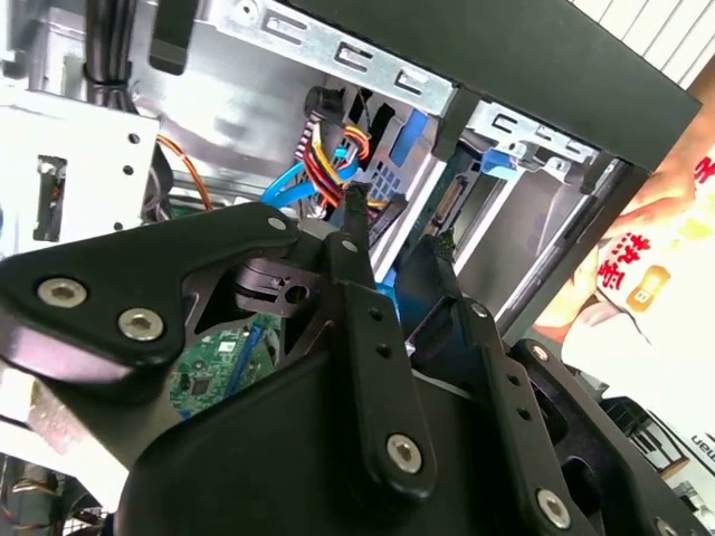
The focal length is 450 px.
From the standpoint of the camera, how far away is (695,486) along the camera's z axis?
253.1 cm

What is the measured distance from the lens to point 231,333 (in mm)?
390

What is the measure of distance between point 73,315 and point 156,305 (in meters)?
0.01

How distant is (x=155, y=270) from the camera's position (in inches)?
3.06

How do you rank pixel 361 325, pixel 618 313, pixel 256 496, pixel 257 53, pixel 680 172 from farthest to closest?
pixel 618 313, pixel 680 172, pixel 257 53, pixel 361 325, pixel 256 496

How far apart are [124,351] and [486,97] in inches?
5.57

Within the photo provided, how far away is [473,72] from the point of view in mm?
145

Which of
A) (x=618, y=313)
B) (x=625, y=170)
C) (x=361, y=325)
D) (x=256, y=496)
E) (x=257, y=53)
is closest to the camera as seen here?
(x=256, y=496)

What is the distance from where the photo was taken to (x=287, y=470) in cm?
6.2

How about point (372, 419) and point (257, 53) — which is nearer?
point (372, 419)

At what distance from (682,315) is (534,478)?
73.5 centimetres

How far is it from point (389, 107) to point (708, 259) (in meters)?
0.62

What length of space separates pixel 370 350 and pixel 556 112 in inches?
5.43

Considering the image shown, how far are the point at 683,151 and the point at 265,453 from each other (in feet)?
1.73

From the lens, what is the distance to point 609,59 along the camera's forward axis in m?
0.16

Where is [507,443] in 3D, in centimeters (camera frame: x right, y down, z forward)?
(2.6, 3.1, 7.7)

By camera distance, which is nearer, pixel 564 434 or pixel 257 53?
pixel 564 434

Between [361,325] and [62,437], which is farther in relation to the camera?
[361,325]

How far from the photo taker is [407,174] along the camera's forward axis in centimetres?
21.5

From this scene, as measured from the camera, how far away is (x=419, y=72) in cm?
13.9

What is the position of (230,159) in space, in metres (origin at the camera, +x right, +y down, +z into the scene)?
(-0.087, -0.075, 0.310)

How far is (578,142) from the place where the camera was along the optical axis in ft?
0.62

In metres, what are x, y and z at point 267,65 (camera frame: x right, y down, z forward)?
(-0.056, -0.128, 0.281)
